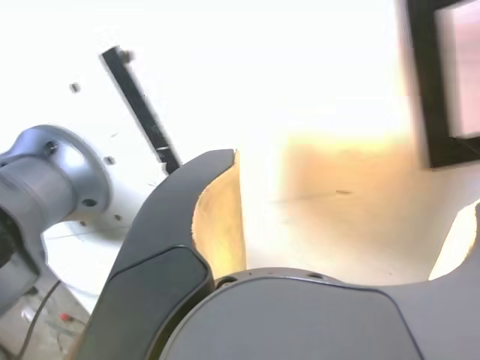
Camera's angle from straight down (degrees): 36
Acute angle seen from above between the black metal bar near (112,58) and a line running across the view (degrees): 66
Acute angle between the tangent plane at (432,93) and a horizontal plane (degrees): 0
